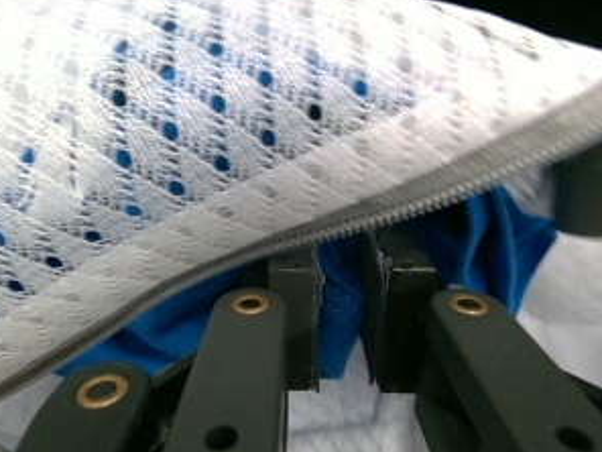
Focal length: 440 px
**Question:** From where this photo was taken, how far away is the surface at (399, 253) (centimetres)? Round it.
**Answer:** 9 centimetres

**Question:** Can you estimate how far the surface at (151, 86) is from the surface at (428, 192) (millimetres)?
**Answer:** 51 millimetres

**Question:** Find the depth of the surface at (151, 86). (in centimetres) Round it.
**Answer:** 8 centimetres

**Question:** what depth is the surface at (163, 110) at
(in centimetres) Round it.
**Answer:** 7 centimetres

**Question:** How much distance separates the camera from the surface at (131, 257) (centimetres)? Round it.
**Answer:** 8 centimetres

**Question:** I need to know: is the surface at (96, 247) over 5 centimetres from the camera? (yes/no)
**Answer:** yes

